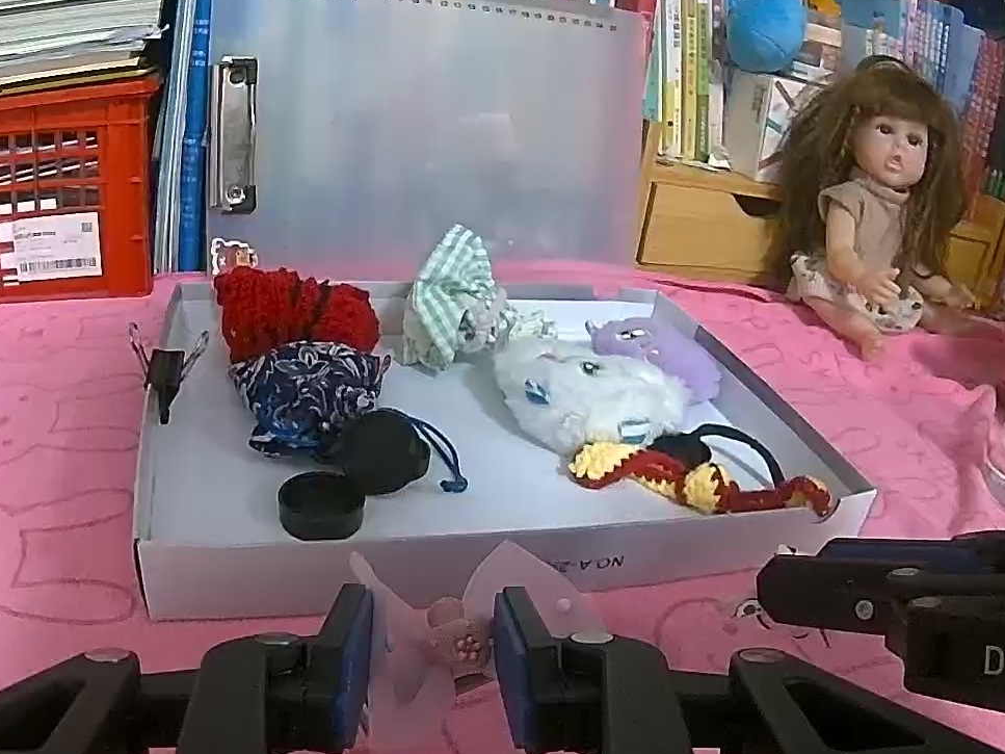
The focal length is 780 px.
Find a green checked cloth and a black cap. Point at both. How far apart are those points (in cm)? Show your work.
Green checked cloth: at (455, 294), depth ≈ 40.6 cm
Black cap: at (320, 508), depth ≈ 29.8 cm
Difference across the image ≈ 11.4 cm
Depth difference = 40.6 - 29.8 = 10.8 cm
Distance = sqrt(difference across the image^2 + depth difference^2) = sqrt(11.4^2 + 10.8^2) = 15.7 cm
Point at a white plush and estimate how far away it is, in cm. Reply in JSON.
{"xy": [588, 391], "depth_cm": 34.5}
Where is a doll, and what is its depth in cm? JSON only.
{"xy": [884, 209], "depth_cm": 56.3}
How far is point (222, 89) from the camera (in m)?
0.440
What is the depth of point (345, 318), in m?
0.401
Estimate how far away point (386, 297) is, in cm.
44.9
